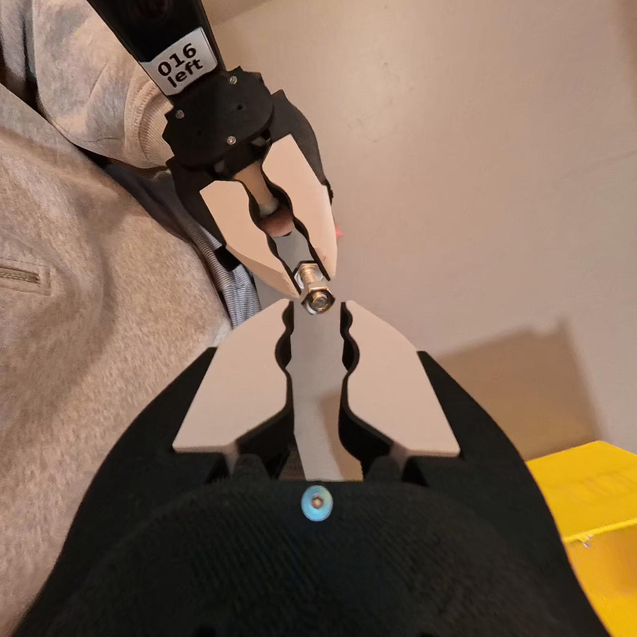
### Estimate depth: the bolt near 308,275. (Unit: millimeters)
The depth is 161 millimeters.

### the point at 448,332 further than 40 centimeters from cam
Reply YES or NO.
NO

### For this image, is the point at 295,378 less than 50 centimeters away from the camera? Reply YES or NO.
YES

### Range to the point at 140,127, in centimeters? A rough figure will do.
22 centimeters or so.

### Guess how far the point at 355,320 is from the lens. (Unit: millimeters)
Depth: 112 millimeters.

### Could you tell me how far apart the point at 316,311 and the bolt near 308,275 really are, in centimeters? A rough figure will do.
The distance is about 2 centimeters.

